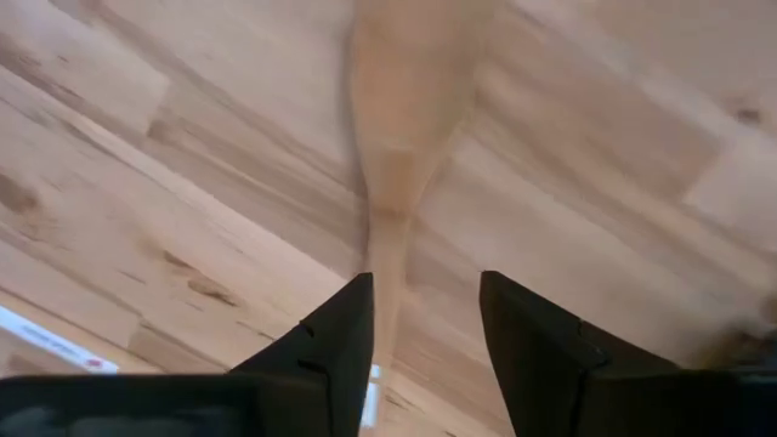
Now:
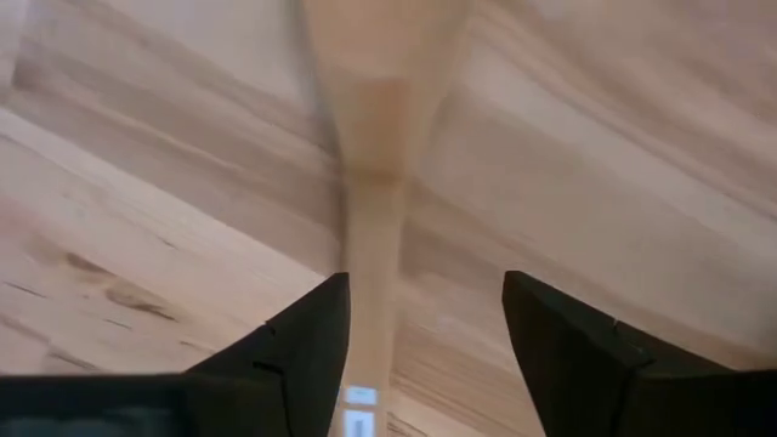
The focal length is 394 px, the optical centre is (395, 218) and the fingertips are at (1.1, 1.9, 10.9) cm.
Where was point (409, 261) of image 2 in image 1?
[411, 274]
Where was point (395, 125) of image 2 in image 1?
[406, 181]
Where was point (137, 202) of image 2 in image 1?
[221, 220]
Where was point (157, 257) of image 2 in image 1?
[229, 260]
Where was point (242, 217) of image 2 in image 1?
[295, 237]
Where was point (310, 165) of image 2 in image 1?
[347, 204]
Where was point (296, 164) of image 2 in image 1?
[337, 202]
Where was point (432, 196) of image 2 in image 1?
[429, 229]
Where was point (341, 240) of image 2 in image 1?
[364, 257]
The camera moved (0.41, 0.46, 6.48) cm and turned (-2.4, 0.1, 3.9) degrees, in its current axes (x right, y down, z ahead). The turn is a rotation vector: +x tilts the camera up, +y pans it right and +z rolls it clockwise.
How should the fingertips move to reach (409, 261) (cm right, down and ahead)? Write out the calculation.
In image 1: (411, 274)
Lens distortion: small
Without the rotation = (411, 274) rotated by (2.4, -0.1, -3.9) degrees = (413, 256)
Shift in y = 256 - 261 = -5 px, too small to triangulate
Estimated depth ~ 15.1 cm
Right of the camera = (x - centre x) * depth / focal length = (409 - 395) * 15.1 / 394 = 0.5 cm
Down from the camera = (y - centre y) * depth / focal length = (261 - 218) * 15.1 / 394 = 1.6 cm
Offset = (right, down, depth) - fingertips = (0.5, 1.6, 15.1) - (1.1, 1.9, 10.9) = (-0.6, -0.3, 4.2) cm
Between the fingers? no
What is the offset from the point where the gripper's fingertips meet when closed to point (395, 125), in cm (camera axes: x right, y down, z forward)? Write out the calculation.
In image 1: (406, 181)
Lens distortion: small
Without the rotation = (406, 181) rotated by (2.4, -0.1, -3.9) degrees = (402, 164)
Shift in y = 164 - 125 = 39 px
Pixels from centre = 164 - 218 = -54 px
Depth = (focal length * move down - pixels from centre * move ahead) / shift = (394 * 0.46 - (-54) * 6.48) / 39 = (181.24 - (-349.92)) / 39 = 531.16 / 39 = 13.6 cm
Right of the camera = (x - centre x) * depth / focal length = (395 - 395) * 13.6 / 394 = 0.0 cm
Down from the camera = (y - centre y) * depth / focal length = (125 - 218) * 13.6 / 394 = -3.2 cm
Offset = (right, down, depth) - fingertips = (0.0, -3.2, 13.6) - (1.1, 1.9, 10.9) = (-1.1, -5.1, 2.7) cm
Between the fingers? no
